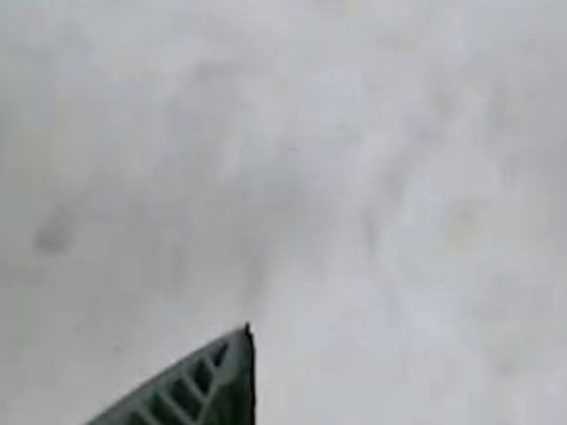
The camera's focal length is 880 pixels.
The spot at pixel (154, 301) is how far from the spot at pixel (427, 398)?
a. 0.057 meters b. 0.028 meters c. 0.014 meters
a
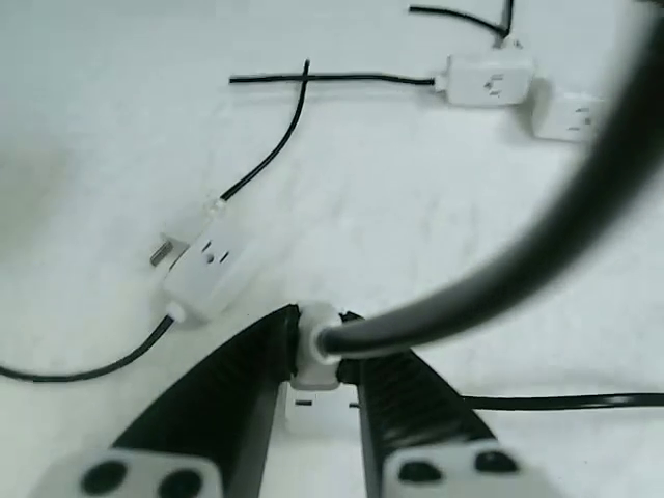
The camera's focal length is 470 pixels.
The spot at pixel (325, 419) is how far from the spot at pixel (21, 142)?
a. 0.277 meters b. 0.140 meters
a
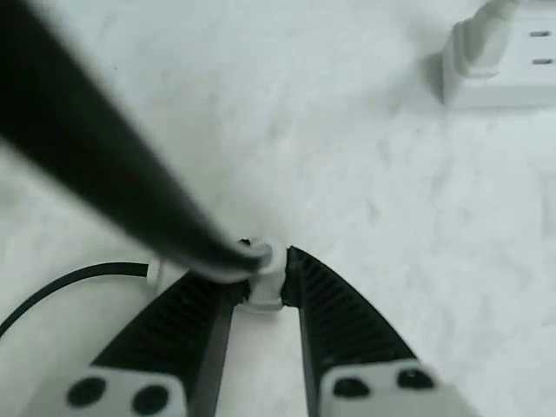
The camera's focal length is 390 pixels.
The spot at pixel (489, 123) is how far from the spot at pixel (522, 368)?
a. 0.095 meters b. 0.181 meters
a
